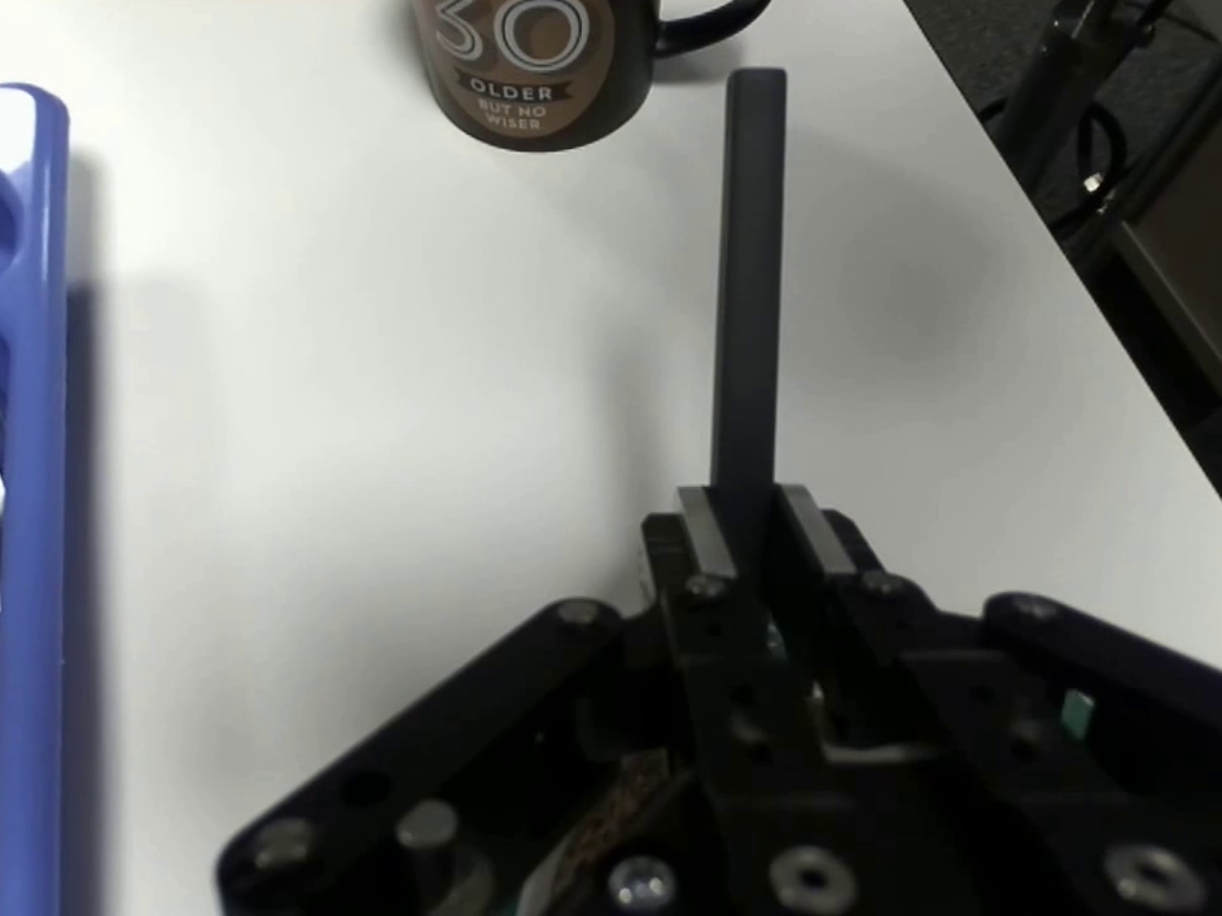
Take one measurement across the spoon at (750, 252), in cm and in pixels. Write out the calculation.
Physical span ≈ 7.8 cm
Endpoints: (741, 488), (758, 69)
Span in pixels = sqrt((758 - 741)^2 + (488 - 69)^2) = 419 px
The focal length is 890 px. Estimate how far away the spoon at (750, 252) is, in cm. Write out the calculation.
Depth = focal length * physical span / span in pixels = 890 * 7.8 / 419 = 16.6 cm
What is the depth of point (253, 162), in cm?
33.2
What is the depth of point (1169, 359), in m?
0.66
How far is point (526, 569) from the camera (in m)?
0.26
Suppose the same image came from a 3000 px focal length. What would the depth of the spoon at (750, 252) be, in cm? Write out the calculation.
Depth = focal length * physical span / span in pixels = 3000 * 7.8 / 419 = 55.8 cm
